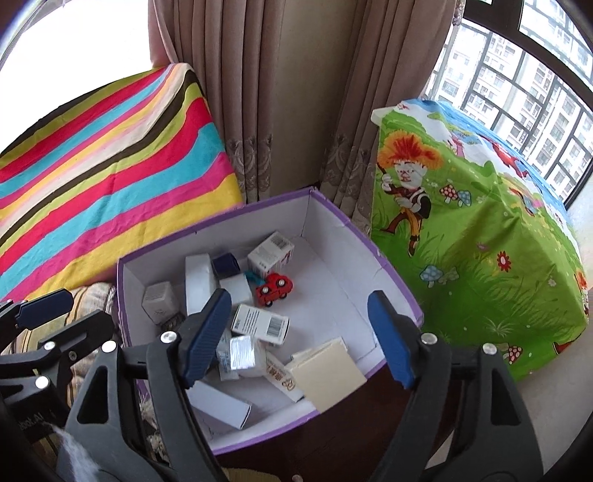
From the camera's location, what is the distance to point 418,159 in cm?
34.9

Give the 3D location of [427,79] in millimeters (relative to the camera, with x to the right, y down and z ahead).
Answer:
(367, -435, 471)

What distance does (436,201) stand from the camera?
37.1 centimetres

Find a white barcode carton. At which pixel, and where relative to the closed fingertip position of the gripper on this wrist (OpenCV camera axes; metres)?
(260, 322), offset (-0.051, 0.078, 0.140)

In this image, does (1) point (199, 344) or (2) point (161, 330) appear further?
(2) point (161, 330)

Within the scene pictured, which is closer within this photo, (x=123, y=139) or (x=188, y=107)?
(x=188, y=107)

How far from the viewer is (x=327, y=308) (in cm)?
33.3

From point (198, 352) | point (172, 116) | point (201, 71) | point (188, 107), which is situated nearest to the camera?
point (198, 352)

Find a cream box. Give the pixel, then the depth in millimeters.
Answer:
[328, 367], 168 millimeters

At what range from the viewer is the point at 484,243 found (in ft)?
1.02

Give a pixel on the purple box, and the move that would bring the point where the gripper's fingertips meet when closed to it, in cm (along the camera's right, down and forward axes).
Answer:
[326, 207], offset (3.6, -7.0, 19.1)

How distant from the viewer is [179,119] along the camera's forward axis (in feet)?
1.18

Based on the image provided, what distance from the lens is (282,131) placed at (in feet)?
2.50

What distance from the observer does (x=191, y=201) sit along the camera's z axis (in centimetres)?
29.9

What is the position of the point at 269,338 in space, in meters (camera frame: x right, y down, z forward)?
(-0.037, 0.132, 0.258)

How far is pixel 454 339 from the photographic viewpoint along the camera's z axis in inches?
17.72

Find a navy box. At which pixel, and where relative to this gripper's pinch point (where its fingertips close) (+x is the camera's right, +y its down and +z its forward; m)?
(226, 263), offset (-0.105, 0.008, 0.180)

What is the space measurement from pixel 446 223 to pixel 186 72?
1.913 feet

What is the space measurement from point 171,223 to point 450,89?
1.22 m

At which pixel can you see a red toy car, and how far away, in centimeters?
[274, 289], 30.8 centimeters

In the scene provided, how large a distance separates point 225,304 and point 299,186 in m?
1.00

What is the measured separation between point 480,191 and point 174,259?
0.48 m
